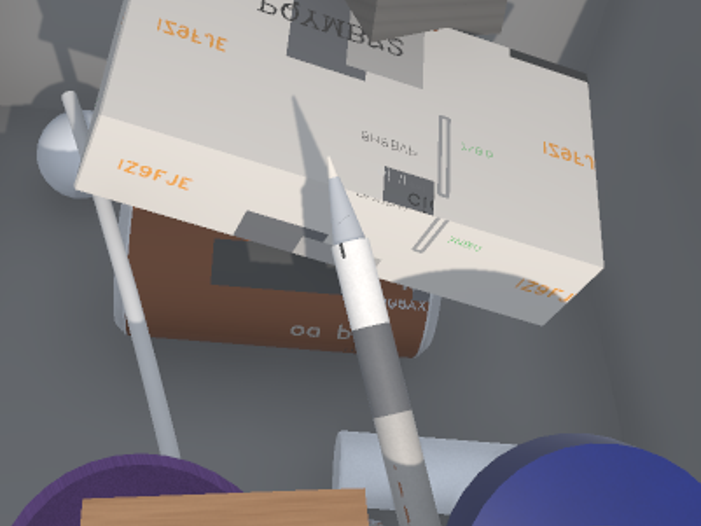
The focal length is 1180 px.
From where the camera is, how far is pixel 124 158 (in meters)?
0.354

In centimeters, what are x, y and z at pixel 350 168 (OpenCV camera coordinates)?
(0.0, -2.9, 36.5)

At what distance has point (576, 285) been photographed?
39.3 cm

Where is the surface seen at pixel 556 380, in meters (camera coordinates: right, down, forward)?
(0.082, 0.047, 0.488)

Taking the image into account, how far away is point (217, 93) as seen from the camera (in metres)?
0.361

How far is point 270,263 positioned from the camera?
1.420 feet

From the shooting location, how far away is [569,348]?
50.0cm

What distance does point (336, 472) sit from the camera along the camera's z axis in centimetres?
42.7

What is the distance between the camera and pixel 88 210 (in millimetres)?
519

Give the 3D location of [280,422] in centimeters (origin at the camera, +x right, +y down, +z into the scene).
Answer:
(-2.7, 6.1, 45.4)

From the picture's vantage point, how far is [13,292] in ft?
1.575

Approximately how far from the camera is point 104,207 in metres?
0.369
